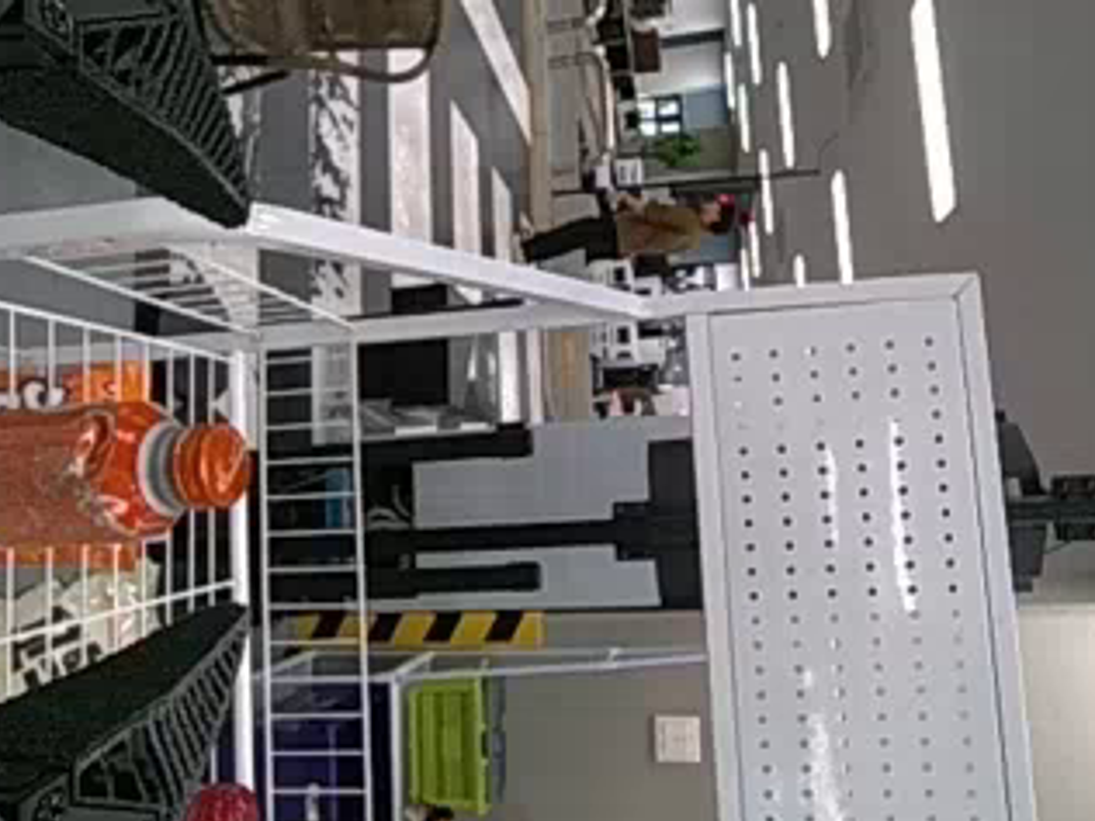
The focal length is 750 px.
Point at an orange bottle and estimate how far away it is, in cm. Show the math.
Position in the image: (84, 476)
Endpoints: (84, 408), (91, 543)
Span in the image = sqrt((91 - 84)^2 + (543 - 408)^2) = 135 px
Actual span: about 5.9 cm
Depth = focal length * actual span / span in the image = 750 * 5.9 / 135 = 32.8 cm
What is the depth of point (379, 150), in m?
3.276
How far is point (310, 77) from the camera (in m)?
2.687
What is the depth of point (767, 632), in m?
0.492
